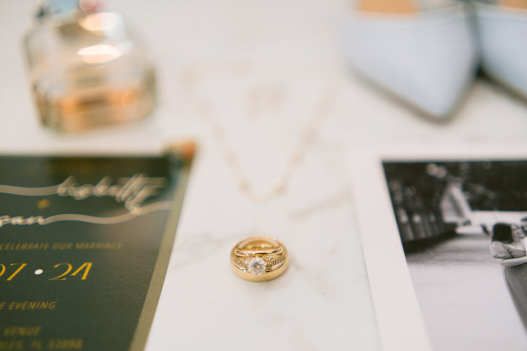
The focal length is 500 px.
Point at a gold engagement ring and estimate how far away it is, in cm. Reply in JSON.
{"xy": [259, 258], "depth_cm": 18.1}
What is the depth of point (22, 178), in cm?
23.5
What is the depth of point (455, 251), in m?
0.191
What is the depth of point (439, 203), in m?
0.215
